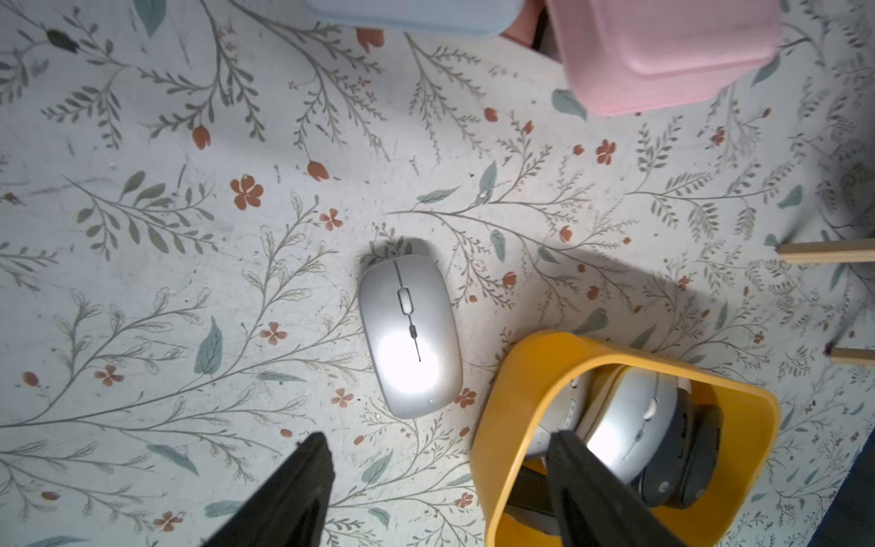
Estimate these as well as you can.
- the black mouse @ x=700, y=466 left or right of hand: right
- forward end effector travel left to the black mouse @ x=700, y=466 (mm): 91
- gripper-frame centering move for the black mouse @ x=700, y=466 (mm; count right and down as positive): 212, 152
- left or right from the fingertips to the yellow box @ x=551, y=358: right
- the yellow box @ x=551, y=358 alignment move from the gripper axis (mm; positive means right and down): 73, 44
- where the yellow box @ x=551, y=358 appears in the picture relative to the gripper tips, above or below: above
